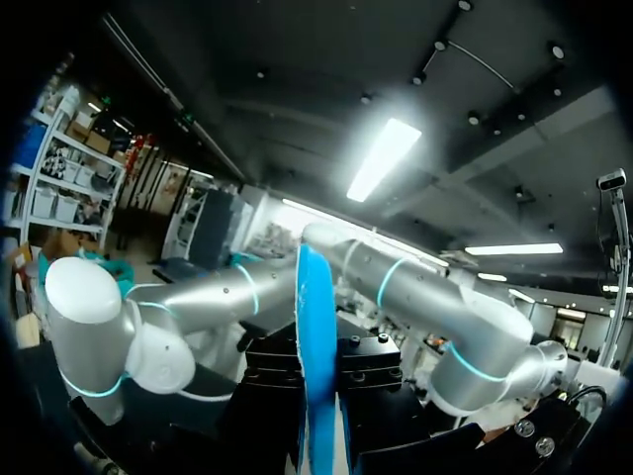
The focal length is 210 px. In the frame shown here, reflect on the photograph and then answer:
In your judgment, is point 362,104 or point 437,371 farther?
point 362,104

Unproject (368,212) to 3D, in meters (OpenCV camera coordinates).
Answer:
(1.273, -0.987, 6.132)

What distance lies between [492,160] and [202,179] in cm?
566.0

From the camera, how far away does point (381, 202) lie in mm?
5377

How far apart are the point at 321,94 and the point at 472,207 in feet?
11.37

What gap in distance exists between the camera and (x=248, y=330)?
3.820 ft

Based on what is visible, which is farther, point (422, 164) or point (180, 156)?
point (180, 156)

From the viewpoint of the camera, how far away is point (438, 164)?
2841 mm

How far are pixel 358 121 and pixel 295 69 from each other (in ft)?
3.94

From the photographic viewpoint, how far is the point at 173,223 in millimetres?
3557

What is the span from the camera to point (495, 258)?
175.66 inches

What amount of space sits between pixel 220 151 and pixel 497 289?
31.811 ft

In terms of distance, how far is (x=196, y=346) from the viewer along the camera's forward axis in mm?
1398

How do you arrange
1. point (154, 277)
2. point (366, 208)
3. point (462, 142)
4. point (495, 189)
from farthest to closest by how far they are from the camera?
point (366, 208) > point (495, 189) > point (462, 142) > point (154, 277)

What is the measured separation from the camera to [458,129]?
1945 mm

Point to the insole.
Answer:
(317, 365)

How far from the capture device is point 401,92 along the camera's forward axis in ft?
6.03

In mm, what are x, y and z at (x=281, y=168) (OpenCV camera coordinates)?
(-1283, -2205, 5655)
